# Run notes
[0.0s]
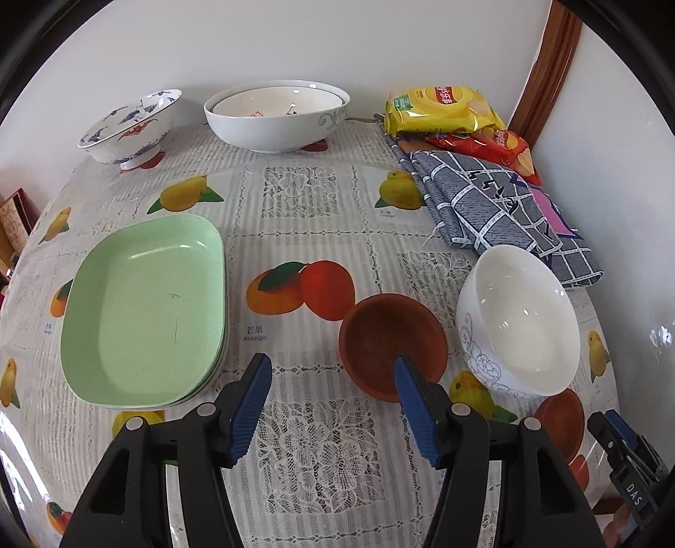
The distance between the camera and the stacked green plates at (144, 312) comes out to 15.6 cm.
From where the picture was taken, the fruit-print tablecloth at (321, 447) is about 14.3 cm away.
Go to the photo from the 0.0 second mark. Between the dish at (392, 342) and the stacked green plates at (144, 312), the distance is 18.3 cm.
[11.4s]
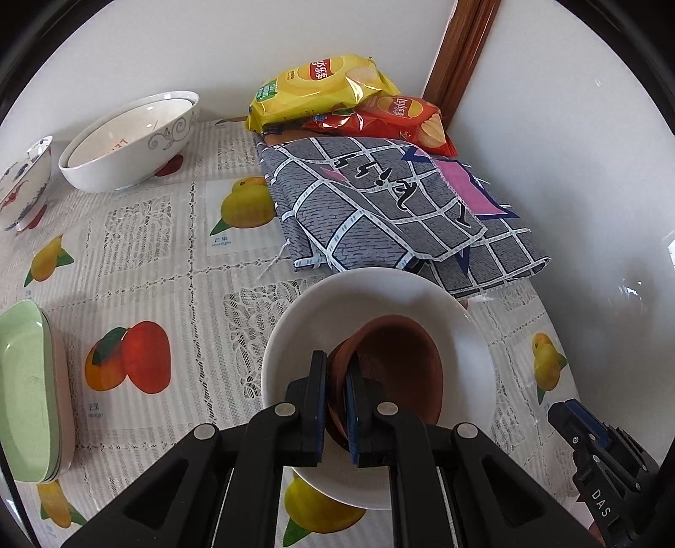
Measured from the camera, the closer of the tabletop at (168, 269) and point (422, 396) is point (422, 396).
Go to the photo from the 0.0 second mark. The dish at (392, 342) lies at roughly 16.9 cm from the camera.
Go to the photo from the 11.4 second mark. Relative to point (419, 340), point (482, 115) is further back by 20.8 cm.
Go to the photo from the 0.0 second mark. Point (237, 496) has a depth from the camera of 11.9 cm.
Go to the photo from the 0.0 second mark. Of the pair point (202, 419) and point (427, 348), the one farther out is point (427, 348).
